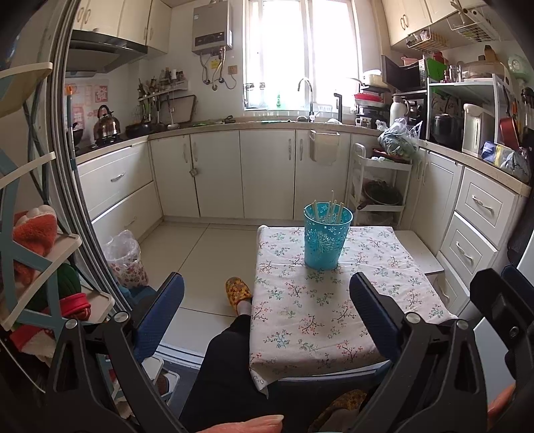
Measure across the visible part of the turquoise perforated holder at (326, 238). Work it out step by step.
Physical size ≈ 10.7 cm
Edge pixels: (304, 236), (345, 240)
Size in pixels = √((345 - 304)² + (240 - 236)²) = 41 px
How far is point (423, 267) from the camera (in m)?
0.71
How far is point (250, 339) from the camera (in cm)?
35.9
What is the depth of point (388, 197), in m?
1.16
